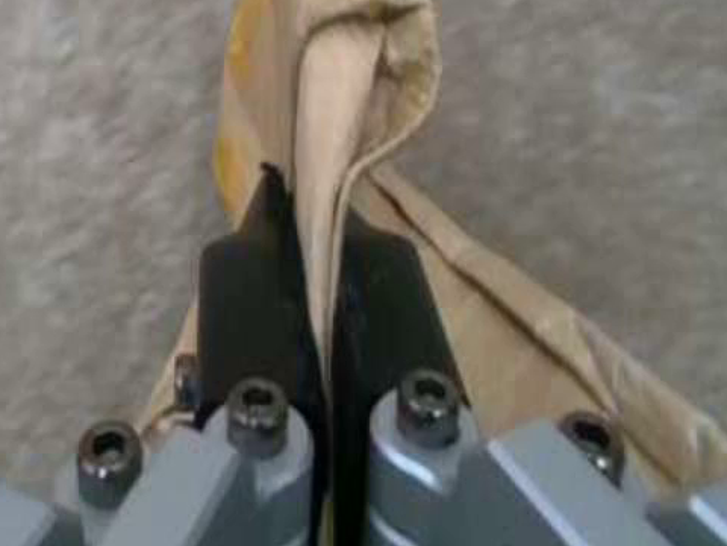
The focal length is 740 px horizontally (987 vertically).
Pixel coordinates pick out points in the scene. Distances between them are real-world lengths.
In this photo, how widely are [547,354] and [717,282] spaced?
32mm

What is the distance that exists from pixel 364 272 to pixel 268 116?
36 millimetres

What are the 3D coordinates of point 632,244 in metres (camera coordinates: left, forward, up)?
(-0.050, 0.152, 0.004)

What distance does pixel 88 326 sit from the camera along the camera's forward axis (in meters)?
0.14

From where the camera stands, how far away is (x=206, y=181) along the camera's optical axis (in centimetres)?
15.0

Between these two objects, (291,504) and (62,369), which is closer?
(291,504)

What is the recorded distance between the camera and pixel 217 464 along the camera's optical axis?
7.9cm

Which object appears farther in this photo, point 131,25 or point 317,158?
point 131,25

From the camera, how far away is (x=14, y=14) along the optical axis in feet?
0.52

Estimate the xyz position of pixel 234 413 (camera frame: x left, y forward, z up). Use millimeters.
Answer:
(16, 90, -13)

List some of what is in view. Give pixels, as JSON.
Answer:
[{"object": "crumpled brown paper bag", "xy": [347, 72]}]

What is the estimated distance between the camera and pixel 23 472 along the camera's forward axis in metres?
0.13

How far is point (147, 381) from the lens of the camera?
5.43 inches

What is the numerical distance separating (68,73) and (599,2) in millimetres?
115

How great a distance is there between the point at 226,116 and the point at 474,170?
51 mm

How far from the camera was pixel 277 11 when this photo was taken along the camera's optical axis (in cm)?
13.4

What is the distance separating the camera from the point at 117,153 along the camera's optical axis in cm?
15.0

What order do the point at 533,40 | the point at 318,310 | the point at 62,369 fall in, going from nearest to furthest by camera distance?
the point at 318,310
the point at 62,369
the point at 533,40
